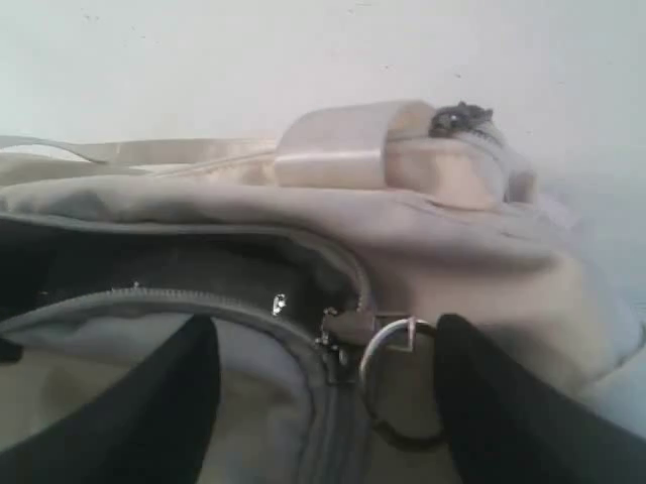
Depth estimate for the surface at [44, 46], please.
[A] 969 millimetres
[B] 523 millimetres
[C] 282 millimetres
B
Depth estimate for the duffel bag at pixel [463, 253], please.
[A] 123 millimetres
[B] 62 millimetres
A
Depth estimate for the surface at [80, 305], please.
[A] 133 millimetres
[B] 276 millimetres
A
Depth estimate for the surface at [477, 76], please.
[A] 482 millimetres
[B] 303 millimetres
B
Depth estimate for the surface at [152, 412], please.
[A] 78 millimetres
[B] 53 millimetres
A
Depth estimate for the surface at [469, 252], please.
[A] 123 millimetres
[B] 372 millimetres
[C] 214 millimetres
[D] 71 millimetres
A
